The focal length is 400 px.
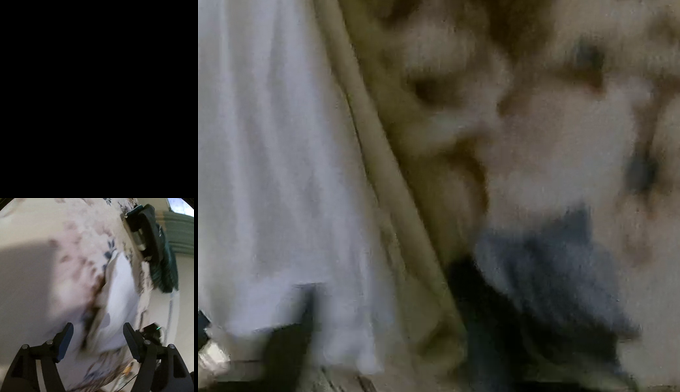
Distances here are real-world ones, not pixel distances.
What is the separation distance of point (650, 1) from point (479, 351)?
122 millimetres

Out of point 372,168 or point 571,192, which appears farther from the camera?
point 372,168

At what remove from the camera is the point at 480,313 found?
0.138m

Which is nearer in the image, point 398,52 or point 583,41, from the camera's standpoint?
point 583,41

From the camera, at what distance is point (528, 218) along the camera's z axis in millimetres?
116

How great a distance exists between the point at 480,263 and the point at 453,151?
0.125 feet

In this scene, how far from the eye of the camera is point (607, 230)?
0.101 meters

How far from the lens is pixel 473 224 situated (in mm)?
130

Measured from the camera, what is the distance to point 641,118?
87mm

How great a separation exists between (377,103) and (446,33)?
0.039m

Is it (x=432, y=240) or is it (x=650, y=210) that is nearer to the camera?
(x=650, y=210)

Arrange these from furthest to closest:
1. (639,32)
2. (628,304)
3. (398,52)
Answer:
(398,52), (628,304), (639,32)

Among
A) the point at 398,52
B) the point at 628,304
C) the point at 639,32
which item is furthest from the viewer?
the point at 398,52

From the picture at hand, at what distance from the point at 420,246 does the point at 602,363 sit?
7.6 centimetres

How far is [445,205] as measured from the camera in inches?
5.32

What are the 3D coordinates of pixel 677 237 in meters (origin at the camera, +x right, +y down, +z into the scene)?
(0.061, 0.010, 0.089)

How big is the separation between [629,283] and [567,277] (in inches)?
0.77

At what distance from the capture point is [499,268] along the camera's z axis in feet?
0.420

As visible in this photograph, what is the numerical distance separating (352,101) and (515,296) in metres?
0.087

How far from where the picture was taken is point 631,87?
0.283ft

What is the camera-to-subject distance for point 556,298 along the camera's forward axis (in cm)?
11.7

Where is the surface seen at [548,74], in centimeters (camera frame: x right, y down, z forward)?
(2.9, -3.1, 9.9)

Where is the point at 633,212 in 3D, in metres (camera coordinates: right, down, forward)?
(0.050, 0.004, 0.095)
